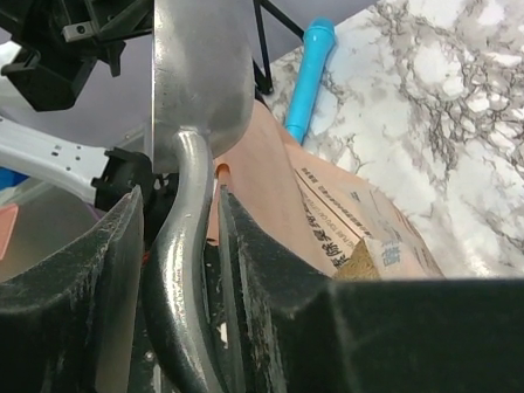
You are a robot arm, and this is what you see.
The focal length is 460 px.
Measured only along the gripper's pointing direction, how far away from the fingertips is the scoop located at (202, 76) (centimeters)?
Around 4.4 centimeters to go.

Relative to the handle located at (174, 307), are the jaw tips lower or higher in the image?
The jaw tips are higher in the image.

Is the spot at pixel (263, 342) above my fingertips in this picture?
No.

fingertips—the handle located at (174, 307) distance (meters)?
It's 0.040 meters.

